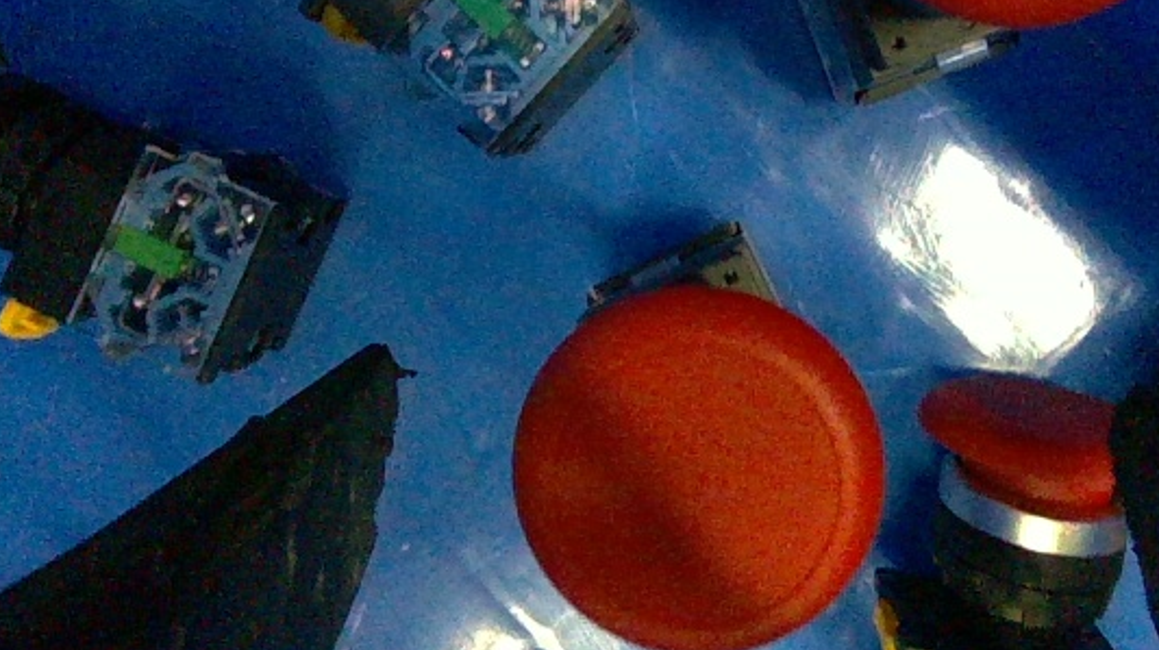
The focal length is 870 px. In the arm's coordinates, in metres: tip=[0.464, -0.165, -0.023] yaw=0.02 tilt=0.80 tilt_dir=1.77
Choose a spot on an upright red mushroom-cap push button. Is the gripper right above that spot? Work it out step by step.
Upright red mushroom-cap push button: pixel (696, 464)
Where the gripper would land: (748, 382)
Offset right in the image ~ -0.004 m
Offset up in the image ~ -0.009 m
Image right, in the arm's axes = (cos(yaw), sin(yaw)) = (cos(0.02), sin(0.02)) = (1.000, 0.020)
Image up, in the arm's axes = (-sin(yaw), cos(yaw)) = (-0.020, 1.000)
Move = offset right * image right + offset up * image up = -0.004 * (1.000, 0.020) + (-0.009) * (-0.020, 1.000) = (-0.004, -0.009) m
Goal = tip + move = (0.464, -0.165) + (-0.004, -0.009) = (0.460, -0.174) m
Distance to move = sqrt((-0.004)**2 + (-0.009)**2) = 0.010 m
Lined up (within 0.02 m)? 0.010 < 0.02, so yes
